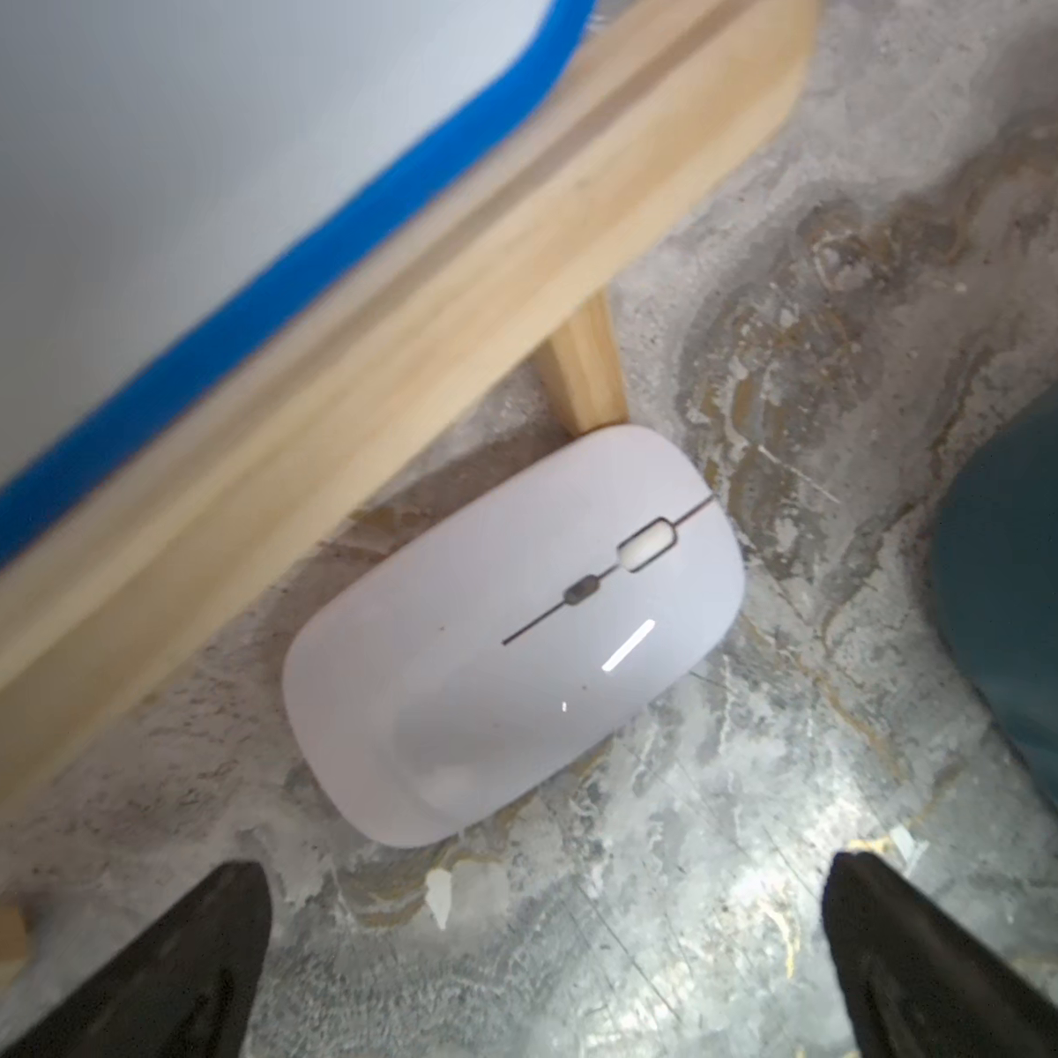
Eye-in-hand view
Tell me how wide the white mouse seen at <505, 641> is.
5.5 centimetres
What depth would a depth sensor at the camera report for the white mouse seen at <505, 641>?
12.3 centimetres
